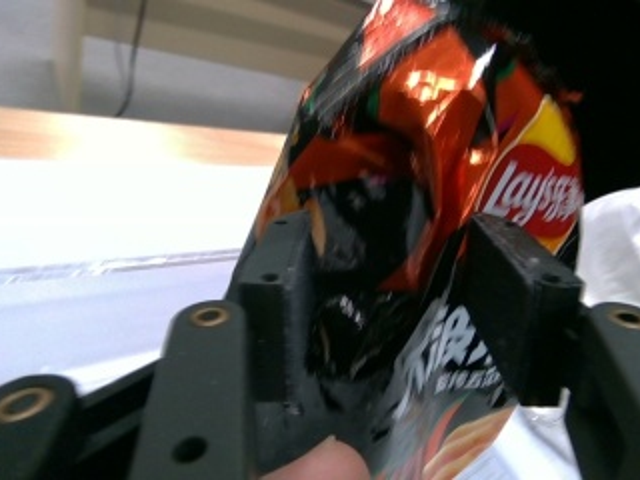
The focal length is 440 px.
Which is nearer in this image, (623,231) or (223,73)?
(623,231)

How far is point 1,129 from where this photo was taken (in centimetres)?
32.4

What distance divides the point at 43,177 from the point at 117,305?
4.72 inches

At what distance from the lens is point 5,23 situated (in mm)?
1782

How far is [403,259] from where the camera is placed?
0.334ft

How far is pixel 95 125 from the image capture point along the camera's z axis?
1.221 feet

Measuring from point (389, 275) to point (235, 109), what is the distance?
2.09 metres

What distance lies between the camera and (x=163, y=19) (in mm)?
1313

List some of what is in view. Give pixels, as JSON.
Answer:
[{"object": "crisp bag", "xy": [423, 201]}]

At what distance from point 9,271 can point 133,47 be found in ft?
4.29

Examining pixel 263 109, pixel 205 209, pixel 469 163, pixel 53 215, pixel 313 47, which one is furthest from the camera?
pixel 263 109

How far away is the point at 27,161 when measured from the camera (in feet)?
1.00

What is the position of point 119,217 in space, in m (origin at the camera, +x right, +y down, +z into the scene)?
(-0.132, -0.015, 0.295)

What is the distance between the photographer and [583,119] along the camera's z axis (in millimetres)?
1169

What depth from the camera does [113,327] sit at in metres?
0.23

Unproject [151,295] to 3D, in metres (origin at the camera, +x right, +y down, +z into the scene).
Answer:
(-0.097, 0.032, 0.256)

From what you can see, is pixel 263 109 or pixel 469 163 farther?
pixel 263 109

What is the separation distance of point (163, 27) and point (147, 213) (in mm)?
1245
